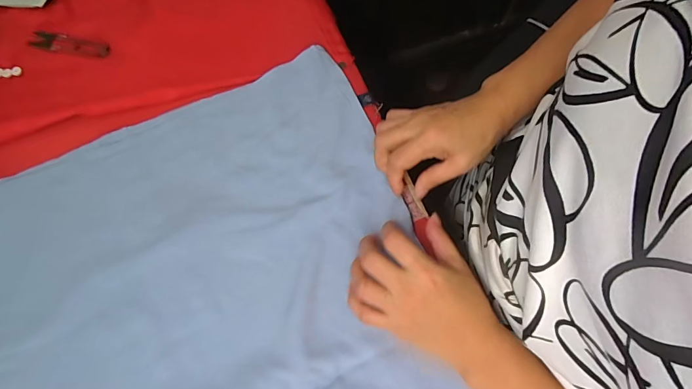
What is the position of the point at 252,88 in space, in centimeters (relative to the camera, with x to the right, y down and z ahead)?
(-10.5, -11.9, 42.4)

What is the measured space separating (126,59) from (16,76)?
0.130 m

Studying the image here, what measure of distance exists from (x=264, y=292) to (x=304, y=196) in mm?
104

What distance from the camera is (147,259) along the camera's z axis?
37.5 cm

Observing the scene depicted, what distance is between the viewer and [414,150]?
33.9 cm

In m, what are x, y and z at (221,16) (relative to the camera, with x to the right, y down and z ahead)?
(-0.152, -0.217, 0.458)

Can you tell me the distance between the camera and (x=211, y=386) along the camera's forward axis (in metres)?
0.333

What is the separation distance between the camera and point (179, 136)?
16.13 inches

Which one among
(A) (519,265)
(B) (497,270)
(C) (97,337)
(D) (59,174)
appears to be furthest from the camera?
(D) (59,174)

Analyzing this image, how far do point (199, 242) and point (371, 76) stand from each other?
101.0 centimetres

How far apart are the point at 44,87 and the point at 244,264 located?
1.031 ft

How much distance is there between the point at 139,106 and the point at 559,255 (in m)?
0.423

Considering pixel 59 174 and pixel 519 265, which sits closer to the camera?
pixel 519 265

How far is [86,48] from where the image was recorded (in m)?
0.446

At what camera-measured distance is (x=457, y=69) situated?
3.808ft

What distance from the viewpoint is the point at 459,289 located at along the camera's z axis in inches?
12.14

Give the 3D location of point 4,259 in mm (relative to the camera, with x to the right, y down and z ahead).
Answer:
(-341, 65, 376)

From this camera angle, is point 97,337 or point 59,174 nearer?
point 97,337

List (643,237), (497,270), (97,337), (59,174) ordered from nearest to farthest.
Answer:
(643,237), (497,270), (97,337), (59,174)

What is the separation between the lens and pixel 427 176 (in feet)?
1.202

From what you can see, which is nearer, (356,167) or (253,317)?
(253,317)

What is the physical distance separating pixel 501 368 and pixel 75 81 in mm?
519

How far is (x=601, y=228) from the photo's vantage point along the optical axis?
0.182m
